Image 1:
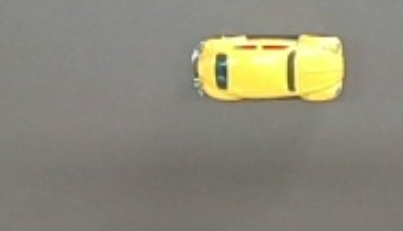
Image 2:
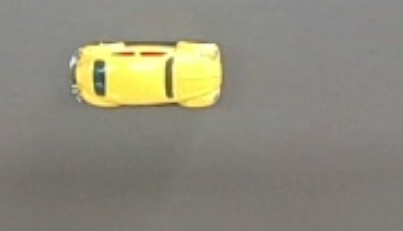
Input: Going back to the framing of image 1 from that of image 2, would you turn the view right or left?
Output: left
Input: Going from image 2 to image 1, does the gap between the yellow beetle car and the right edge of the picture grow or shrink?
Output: shrink
